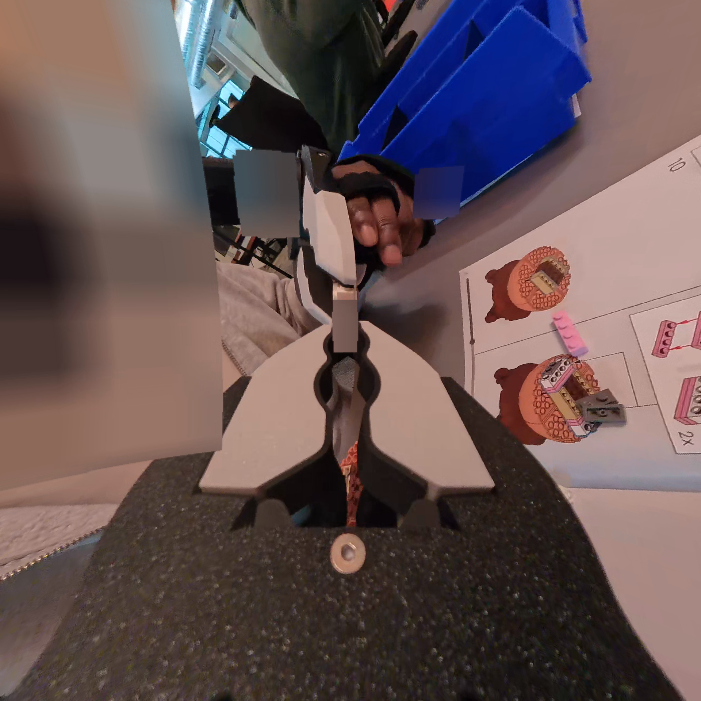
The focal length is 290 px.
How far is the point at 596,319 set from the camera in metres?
0.18

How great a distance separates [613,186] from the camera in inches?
8.02

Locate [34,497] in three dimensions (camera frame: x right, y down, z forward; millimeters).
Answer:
(-229, 106, 213)

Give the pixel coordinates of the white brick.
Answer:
[345, 294]

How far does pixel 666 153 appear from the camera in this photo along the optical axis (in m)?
0.18

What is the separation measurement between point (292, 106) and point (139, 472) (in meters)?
1.19

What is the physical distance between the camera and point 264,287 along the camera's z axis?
0.41 metres

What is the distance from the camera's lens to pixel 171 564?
51mm

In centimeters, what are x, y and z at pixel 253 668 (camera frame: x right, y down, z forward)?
(-1.3, 4.1, 3.8)

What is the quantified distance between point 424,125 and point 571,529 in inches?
12.06

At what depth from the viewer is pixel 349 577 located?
0.153 ft

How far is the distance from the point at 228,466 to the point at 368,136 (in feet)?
1.78

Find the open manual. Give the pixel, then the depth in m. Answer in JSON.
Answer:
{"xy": [607, 246], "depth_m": 0.191}

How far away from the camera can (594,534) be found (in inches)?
5.61

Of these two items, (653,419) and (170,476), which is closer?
(170,476)

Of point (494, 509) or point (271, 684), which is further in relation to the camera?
point (494, 509)

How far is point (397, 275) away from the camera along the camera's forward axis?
386 mm

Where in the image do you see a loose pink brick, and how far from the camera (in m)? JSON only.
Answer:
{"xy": [569, 331], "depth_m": 0.181}

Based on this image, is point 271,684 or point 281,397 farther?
point 281,397

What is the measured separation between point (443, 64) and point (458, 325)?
13.73 inches
